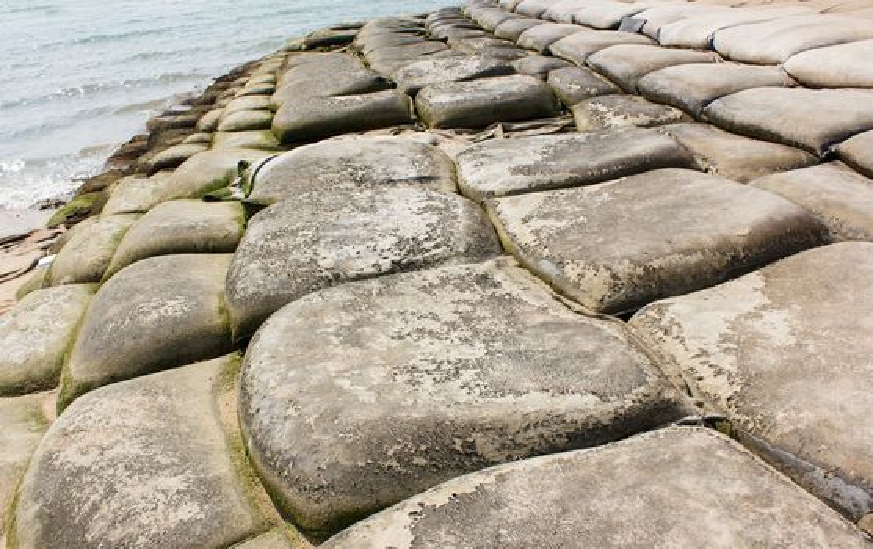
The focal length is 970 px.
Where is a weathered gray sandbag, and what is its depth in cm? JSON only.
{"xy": [431, 388], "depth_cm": 311.5}
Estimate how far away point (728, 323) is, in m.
3.29
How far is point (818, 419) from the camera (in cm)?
279.6
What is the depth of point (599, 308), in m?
3.53
